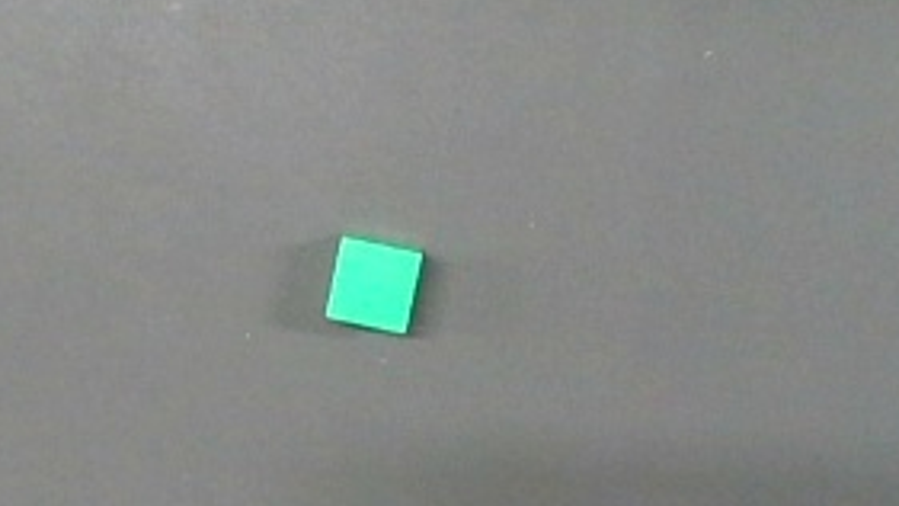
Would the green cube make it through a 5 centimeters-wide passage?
yes
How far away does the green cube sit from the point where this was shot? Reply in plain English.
That's 54.5 centimeters.
